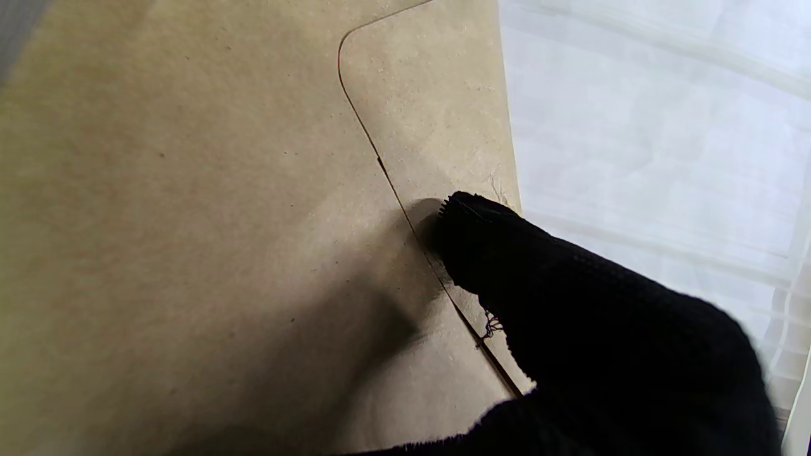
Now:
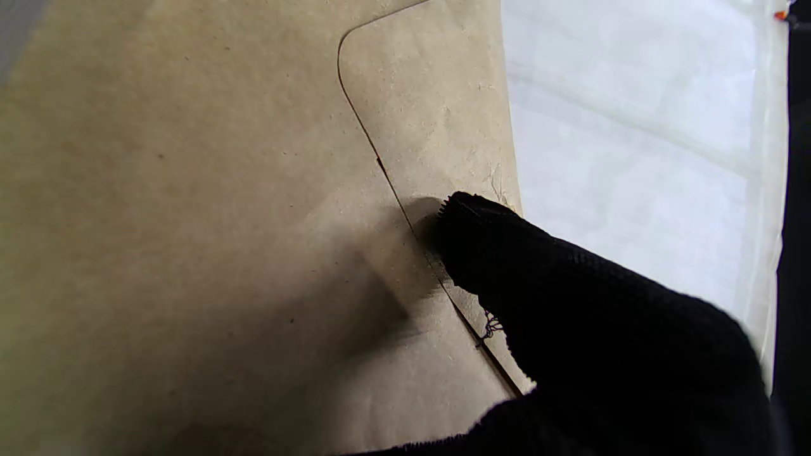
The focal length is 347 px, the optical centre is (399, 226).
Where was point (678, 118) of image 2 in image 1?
[737, 40]
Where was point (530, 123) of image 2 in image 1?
[568, 59]
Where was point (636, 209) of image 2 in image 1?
[686, 145]
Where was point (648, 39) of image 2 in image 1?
out of view
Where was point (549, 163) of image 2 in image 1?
[589, 101]
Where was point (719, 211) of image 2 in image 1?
[781, 141]
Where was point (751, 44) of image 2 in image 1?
out of view
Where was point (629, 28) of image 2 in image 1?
out of view
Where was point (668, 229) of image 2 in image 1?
[722, 164]
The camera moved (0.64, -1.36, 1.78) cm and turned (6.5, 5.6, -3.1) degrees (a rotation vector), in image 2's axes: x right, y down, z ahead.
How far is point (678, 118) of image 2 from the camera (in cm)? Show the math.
Match in image 1: (737, 40)
Lens distortion: too large to triangulate
Estimated depth ≈ 65.0 cm
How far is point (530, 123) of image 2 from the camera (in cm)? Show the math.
Match in image 1: (568, 59)
Lens distortion: small
With the camera's turn undone = (568, 59) rotated by (-6.5, -5.6, 3.1) degrees = (528, 118)
Disparity in y = 118 − 123 = -5 px, too small to triangulate
Estimated depth ≈ 57.3 cm
